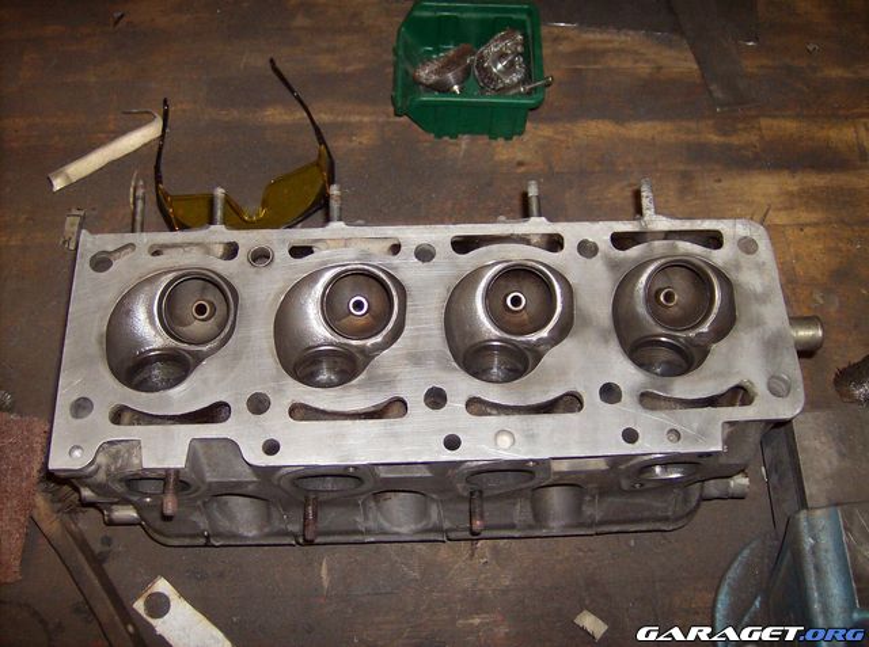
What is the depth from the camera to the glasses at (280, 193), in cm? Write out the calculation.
Opposite edges: (154, 160), (335, 160)
True span across the line of sight ≈ 13.6 cm
Span in pixels = 335 - 154 = 181 px
Focal length ≈ 900 px
Depth = focal length · true span / span in pixels = 900 · 13.6 / 181 = 67.6 cm
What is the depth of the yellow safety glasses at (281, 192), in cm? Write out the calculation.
Opposite edges: (154, 159), (334, 159)
True span across the line of sight ≈ 13.5 cm
Span in pixels = 334 - 154 = 180 px
Depth = focal length · true span / span in pixels = 900 · 13.5 / 180 = 67.5 cm
